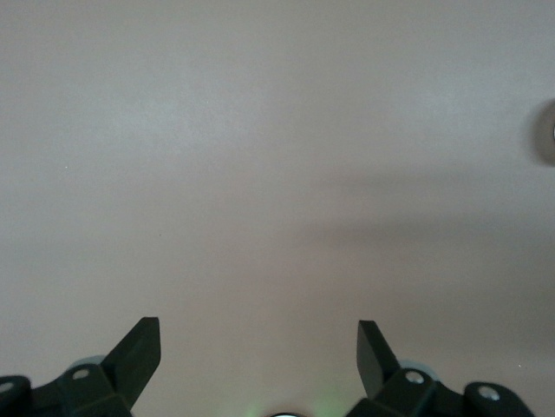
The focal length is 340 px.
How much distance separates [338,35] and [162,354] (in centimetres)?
67.5

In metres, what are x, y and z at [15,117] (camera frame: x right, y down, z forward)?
(-0.466, -0.166, 0.586)

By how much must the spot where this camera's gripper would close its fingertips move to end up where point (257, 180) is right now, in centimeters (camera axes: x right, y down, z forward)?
(-3.1, -11.9, 43.8)

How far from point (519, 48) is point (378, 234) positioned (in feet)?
1.282

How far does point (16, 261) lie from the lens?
63.2 centimetres

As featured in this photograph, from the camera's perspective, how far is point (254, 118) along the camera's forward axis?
1.917 ft

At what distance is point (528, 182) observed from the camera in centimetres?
59.7

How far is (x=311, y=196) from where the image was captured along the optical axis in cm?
60.6

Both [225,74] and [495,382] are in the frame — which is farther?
[495,382]

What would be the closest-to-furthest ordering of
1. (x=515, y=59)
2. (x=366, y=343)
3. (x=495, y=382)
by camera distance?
(x=366, y=343), (x=515, y=59), (x=495, y=382)

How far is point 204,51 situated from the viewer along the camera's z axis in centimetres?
56.6

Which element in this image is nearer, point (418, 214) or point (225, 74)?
point (225, 74)

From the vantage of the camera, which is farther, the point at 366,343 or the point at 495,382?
the point at 495,382

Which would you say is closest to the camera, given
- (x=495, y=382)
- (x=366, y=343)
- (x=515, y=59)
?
(x=366, y=343)

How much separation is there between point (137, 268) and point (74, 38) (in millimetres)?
412

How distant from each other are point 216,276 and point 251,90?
342mm

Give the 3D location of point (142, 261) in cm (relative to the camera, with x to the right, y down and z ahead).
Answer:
(-25.9, 9.2, 63.0)

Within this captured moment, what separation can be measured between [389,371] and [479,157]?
59.2cm

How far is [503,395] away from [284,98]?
0.545 m

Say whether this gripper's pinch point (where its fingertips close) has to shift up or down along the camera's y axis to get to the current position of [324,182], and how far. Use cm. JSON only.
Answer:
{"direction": "up", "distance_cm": 11.5}

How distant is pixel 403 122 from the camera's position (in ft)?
1.913

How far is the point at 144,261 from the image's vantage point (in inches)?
24.80

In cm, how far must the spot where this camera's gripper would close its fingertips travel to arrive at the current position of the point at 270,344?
52.9

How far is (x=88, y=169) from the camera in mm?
601

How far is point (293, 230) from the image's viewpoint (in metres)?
0.617

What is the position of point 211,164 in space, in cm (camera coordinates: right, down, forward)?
(-12.3, -8.5, 59.8)

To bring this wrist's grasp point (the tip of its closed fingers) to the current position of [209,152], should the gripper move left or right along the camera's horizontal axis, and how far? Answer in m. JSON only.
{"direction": "left", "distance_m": 0.115}
